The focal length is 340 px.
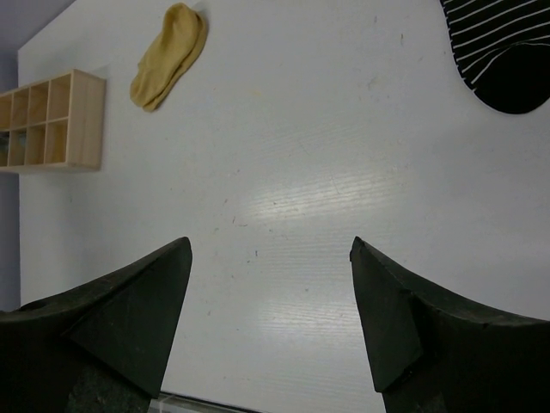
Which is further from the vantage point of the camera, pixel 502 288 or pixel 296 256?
pixel 296 256

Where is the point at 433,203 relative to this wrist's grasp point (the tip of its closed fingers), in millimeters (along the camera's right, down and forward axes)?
(141, -19, 151)

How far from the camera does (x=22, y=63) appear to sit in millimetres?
762

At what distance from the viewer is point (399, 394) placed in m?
0.09

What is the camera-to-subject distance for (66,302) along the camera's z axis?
0.255 feet

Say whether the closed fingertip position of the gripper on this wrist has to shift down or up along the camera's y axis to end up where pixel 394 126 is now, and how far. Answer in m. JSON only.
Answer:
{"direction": "up", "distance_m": 0.093}

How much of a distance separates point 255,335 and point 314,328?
79 mm

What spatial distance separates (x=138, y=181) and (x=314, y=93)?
312mm

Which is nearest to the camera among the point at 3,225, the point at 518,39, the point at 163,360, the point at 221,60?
the point at 163,360

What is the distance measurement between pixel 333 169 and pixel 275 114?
10.1 centimetres

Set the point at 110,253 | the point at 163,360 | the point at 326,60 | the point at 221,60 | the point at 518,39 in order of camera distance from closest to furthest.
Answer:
the point at 163,360
the point at 518,39
the point at 326,60
the point at 221,60
the point at 110,253

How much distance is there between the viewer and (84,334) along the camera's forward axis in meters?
0.07

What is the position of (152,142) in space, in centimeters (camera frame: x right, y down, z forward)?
(-19.5, -9.4, 50.8)

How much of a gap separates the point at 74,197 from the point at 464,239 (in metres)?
0.64

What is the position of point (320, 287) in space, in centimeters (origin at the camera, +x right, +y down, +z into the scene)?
(4.1, 8.7, 35.4)

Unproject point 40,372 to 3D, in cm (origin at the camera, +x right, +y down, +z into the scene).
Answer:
(-4.3, 3.0, 6.0)

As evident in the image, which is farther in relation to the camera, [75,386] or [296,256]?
[296,256]

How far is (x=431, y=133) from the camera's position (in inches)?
11.95

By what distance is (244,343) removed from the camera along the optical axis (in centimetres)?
40.2

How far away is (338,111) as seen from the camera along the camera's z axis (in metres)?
0.35

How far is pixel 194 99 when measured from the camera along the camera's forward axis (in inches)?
18.28

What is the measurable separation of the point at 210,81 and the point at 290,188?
0.19 m

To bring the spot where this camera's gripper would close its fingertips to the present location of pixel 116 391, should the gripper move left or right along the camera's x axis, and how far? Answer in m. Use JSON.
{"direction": "left", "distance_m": 0.037}

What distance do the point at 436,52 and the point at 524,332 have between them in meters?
0.32

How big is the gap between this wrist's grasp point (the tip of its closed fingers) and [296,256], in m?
0.23

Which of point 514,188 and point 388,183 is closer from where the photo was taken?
point 514,188

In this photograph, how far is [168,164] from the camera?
19.18 inches
